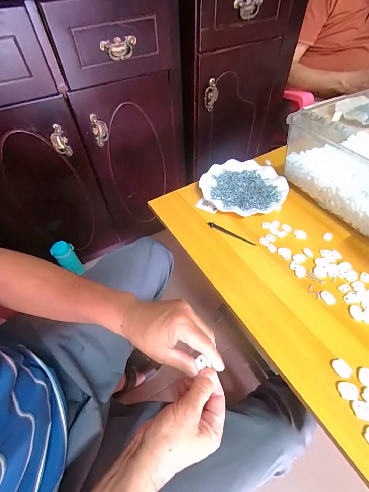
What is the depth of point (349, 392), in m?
0.311
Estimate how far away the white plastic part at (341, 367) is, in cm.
32.9
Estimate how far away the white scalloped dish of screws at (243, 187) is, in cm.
56.0
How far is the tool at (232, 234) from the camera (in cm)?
49.1
